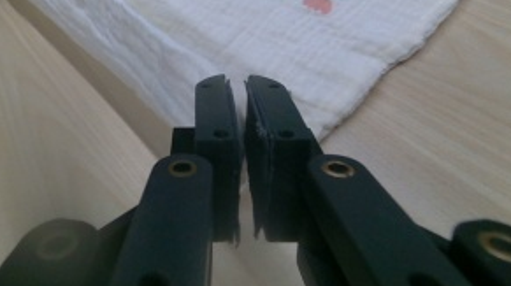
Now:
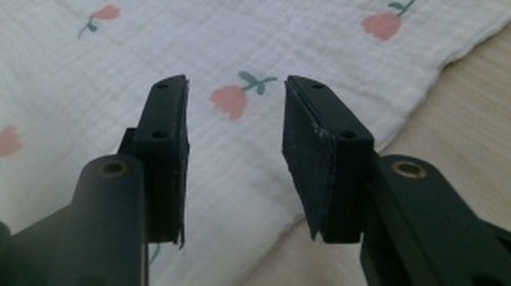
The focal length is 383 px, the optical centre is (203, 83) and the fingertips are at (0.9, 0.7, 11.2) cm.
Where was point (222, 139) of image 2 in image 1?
[319, 26]
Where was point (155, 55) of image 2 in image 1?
out of view
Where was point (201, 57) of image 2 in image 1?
out of view
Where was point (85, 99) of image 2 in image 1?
[198, 14]
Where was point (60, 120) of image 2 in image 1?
[180, 30]
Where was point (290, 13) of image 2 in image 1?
out of view
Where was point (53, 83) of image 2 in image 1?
[166, 7]
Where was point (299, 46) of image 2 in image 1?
out of view
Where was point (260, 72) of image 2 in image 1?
out of view
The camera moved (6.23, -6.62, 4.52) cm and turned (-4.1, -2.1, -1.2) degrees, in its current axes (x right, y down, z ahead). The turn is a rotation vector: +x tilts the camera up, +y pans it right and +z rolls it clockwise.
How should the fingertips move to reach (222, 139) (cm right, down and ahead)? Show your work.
In image 1: (319, 26)
Lens distortion: small
Without the rotation = (319, 26) rotated by (4.1, 2.1, 1.2) degrees = (338, -1)
Disparity in y = -1 - 139 = -140 px
Pixels from centre = -1 - 83 = -84 px
Depth = (focal length × move down - pixels from centre × move ahead) / disparity = (383 × (-6.62) - (-84) × 4.52) / (-140) = (-2535.46 - (-379.68)) / (-140) = -2155.78 / (-140) = 15.4 cm
Right of the camera = (x - centre x) × depth / focal length = (222 - 203) × 15.4 / 383 = 0.8 cm
Down from the camera = (y - centre y) × depth / focal length = (139 - 83) × 15.4 / 383 = 2.3 cm
Offset = (right, down, depth) - fingertips = (0.8, 2.3, 15.4) - (0.9, 0.7, 11.2) = (-0.1, 1.6, 4.2) cm
Between the fingers? no
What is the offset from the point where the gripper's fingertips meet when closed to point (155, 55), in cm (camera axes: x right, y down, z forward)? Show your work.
In image 1: out of view, so can't triangulate
Depth ≈ 18.9 cm
Right of the camera = (x - centre x) × depth / focal length = (155 - 203) × 18.9 / 383 = -2.4 cm
Down from the camera = (y - centre y) × depth / focal length = (55 - 83) × 18.9 / 383 = -1.4 cm
Offset = (right, down, depth) - fingertips = (-2.4, -1.4, 18.9) - (0.9, 0.7, 11.2) = (-3.3, -2.1, 7.7) cm
Between the fingers? no
